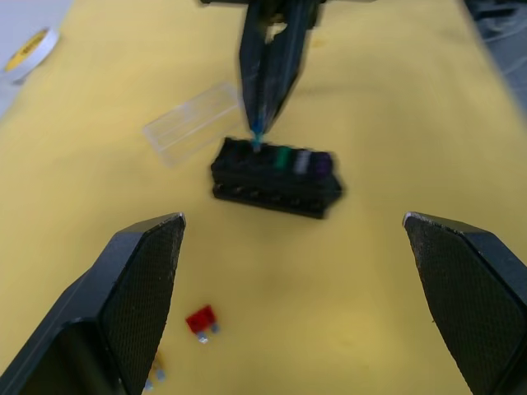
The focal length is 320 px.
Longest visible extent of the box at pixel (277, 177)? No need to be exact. About 101 millimetres
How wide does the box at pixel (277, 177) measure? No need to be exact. About 48 millimetres
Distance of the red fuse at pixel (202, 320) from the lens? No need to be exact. About 214 millimetres
